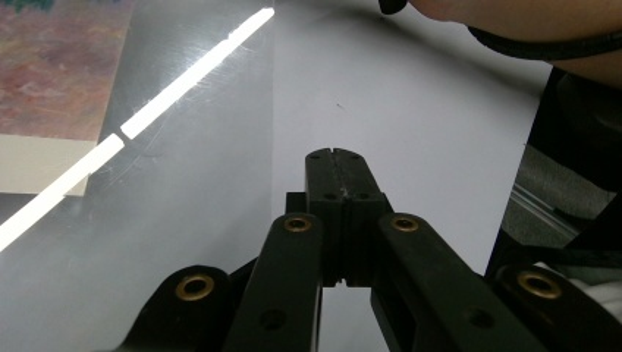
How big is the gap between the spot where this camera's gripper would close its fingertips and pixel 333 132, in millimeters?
89

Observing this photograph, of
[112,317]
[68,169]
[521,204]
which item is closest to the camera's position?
[112,317]

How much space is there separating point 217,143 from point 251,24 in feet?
0.39

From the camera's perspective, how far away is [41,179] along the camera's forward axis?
0.14m

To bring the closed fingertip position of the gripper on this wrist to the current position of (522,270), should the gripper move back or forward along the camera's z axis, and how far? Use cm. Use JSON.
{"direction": "back", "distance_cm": 5.0}

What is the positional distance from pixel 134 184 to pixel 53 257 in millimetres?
41

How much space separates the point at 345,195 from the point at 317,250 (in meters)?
0.02

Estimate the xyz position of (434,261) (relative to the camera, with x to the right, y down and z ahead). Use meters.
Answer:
(0.024, 0.017, 0.062)

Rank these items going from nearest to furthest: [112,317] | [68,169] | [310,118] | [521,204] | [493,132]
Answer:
1. [112,317]
2. [68,169]
3. [310,118]
4. [493,132]
5. [521,204]

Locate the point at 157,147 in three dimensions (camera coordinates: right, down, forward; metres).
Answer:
(-0.077, -0.015, 0.160)

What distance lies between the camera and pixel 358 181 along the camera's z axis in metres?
0.09

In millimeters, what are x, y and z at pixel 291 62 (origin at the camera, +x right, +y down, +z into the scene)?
(-14, -81, 226)

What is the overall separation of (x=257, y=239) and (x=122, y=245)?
55mm

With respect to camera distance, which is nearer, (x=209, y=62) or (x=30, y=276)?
(x=30, y=276)

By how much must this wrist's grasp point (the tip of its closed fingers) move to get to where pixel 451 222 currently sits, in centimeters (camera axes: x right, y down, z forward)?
(6.9, 2.4, 6.7)

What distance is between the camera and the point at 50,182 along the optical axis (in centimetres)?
13.8

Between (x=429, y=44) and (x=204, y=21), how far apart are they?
0.20 metres

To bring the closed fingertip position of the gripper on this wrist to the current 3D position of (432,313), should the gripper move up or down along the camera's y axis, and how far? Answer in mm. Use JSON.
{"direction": "down", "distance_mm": 20}

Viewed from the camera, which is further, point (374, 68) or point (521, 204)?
point (521, 204)

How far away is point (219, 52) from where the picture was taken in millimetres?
213

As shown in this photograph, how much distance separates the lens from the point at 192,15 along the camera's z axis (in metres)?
0.23

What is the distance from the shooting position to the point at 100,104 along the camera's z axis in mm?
166

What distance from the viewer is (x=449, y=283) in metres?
0.06

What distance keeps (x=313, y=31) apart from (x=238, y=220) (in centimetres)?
17.7

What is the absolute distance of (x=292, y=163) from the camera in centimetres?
17.5

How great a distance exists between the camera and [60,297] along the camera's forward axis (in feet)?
0.38

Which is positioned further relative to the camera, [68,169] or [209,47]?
[209,47]
